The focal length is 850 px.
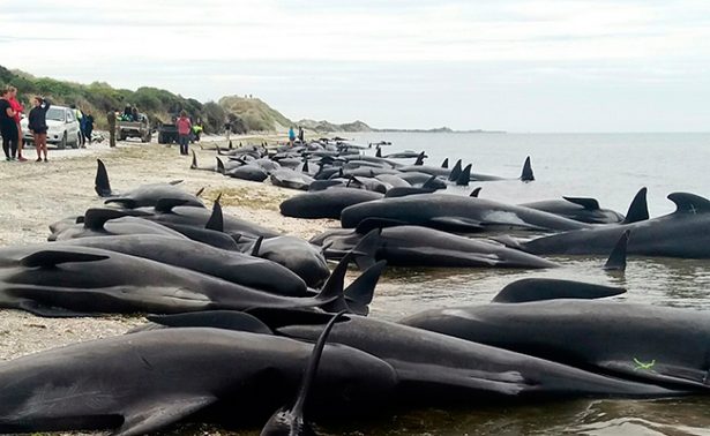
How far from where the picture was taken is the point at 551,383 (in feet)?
16.8

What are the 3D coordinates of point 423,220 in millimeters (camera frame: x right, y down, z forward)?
(956, 41, 11945)

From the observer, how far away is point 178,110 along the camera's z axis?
3066 inches

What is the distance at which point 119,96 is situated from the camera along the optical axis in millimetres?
73250

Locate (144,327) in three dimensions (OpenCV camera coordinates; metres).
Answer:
(-1.31, 0.68, 5.29)

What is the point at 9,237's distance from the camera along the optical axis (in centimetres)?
950

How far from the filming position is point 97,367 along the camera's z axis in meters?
4.36

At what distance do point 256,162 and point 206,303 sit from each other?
20759 mm

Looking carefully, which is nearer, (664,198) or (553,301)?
(553,301)

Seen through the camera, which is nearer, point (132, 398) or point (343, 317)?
point (132, 398)

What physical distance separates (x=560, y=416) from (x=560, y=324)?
0.94 meters

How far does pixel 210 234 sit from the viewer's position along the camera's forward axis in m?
8.35

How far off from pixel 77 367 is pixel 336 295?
6.47ft

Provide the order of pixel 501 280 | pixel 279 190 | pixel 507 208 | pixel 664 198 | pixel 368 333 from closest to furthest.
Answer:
1. pixel 368 333
2. pixel 501 280
3. pixel 507 208
4. pixel 279 190
5. pixel 664 198

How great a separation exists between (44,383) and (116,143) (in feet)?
126

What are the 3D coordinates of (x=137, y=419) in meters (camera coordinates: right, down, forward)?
(-1.07, 0.99, 4.18)

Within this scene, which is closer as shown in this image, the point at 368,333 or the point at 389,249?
the point at 368,333

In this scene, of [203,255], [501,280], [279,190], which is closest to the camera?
[203,255]

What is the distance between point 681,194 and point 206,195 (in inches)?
371

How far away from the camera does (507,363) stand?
5121 mm

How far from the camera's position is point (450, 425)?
4695mm

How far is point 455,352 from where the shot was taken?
16.7 ft

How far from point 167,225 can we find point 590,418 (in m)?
5.48
